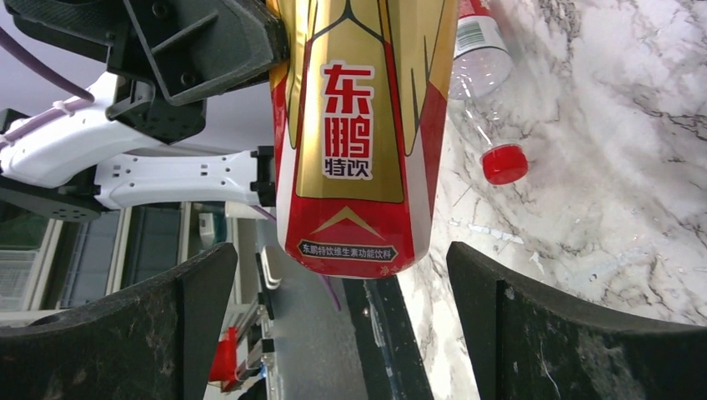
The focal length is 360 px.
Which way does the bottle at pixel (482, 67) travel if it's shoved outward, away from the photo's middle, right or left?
Right.
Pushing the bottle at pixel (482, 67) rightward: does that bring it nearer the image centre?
No.
